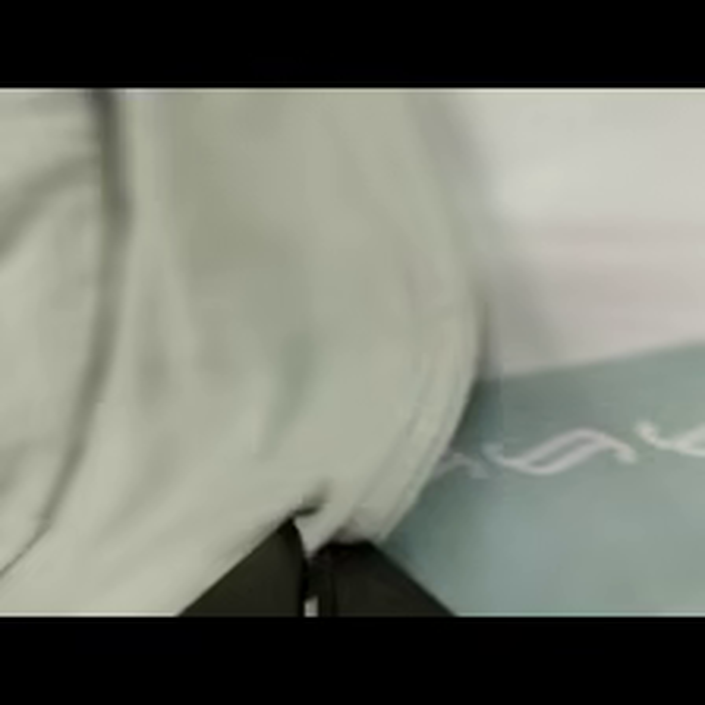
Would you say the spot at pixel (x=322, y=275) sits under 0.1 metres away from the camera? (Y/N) N.
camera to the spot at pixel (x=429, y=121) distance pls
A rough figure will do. 0.18 metres.
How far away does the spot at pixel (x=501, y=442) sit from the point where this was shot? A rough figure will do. 0.19 metres.
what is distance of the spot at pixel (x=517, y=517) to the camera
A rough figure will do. 0.20 metres.
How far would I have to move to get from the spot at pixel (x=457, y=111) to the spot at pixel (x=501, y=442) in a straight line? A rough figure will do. 0.08 metres.
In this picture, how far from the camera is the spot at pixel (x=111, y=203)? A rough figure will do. 0.23 metres.
